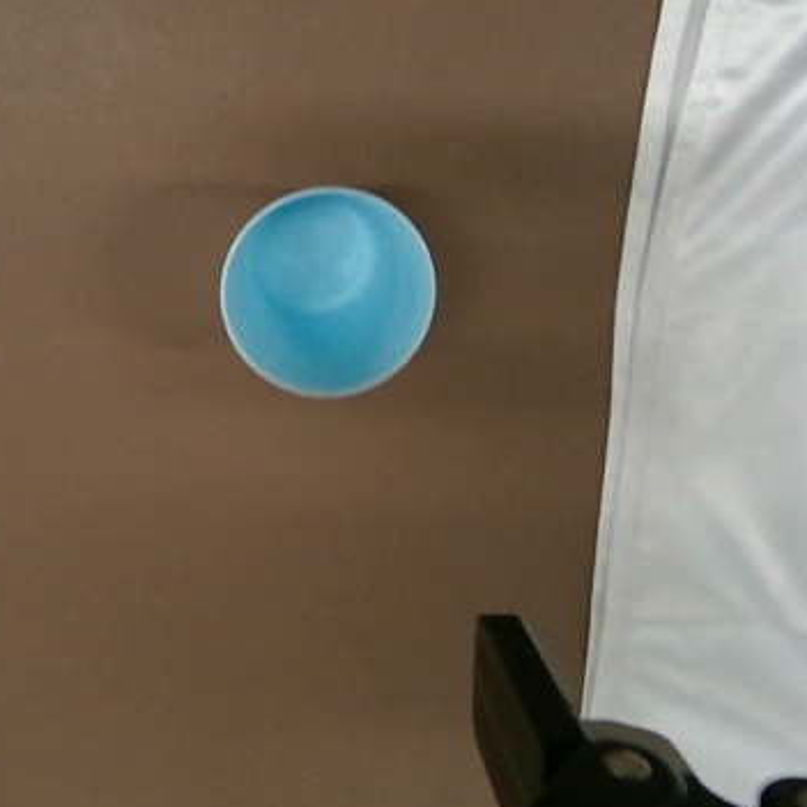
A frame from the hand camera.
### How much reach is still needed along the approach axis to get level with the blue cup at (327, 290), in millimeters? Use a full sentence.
The blue cup at (327, 290) lies ahead of the gripper tips, along the gripper axis, by 244 mm.

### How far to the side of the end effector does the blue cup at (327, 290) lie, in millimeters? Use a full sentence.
The sideways correction needed to align the end effector with the blue cup at (327, 290) is 35 mm to the right.

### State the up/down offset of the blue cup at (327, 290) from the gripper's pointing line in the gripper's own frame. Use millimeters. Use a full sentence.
To bring the jaws onto the blue cup at (327, 290) vertically in the wrist view, the gripper should travel 53 mm up.

